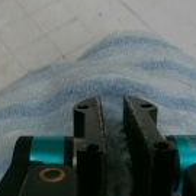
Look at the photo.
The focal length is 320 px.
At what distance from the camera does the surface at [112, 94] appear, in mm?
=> about 132 millimetres
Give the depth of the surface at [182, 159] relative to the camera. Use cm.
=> about 8.1 centimetres
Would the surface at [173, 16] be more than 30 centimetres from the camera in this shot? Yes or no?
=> no
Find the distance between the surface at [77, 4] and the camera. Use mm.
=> about 208 millimetres
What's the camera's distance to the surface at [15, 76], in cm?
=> about 17.7 centimetres
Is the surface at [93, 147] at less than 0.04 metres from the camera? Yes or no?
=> no
